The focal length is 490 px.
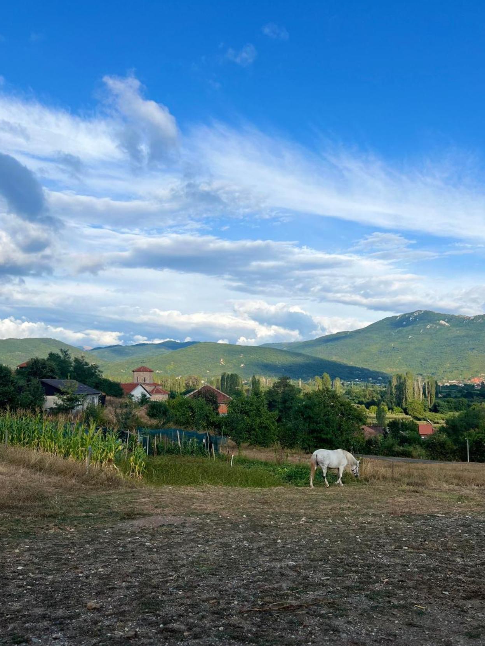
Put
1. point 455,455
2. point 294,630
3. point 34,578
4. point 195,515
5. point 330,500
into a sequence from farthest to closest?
point 455,455 > point 330,500 > point 195,515 > point 34,578 > point 294,630

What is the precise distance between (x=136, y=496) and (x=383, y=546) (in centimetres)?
792

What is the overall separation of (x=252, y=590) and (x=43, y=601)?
2512 mm

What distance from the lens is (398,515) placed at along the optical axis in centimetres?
1195

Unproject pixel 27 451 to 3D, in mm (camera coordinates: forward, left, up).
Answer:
(18403, 8154, -4903)

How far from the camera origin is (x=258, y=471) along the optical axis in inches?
918

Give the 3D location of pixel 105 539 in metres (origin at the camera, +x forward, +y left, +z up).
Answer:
(8.87, 2.51, -3.99)

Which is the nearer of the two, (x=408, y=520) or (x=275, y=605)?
(x=275, y=605)

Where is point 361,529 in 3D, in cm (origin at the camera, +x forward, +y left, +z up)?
(1011, -248, -433)

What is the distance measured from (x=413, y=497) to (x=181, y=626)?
1257 cm

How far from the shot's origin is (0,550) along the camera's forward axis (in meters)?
7.98

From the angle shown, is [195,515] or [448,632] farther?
[195,515]

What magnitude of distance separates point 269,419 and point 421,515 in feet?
110

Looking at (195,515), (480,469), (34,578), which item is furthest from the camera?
(480,469)

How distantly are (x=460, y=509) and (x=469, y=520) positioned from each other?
1961 millimetres

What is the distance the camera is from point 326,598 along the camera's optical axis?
19.1ft

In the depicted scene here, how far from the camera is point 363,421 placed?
128 ft

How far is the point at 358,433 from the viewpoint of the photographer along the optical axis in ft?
139

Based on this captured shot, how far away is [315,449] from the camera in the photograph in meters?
38.4

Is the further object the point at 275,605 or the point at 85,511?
the point at 85,511

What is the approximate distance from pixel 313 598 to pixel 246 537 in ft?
11.1

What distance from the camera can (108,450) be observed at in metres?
19.0

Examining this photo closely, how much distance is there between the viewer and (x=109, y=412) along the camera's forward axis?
5655 centimetres
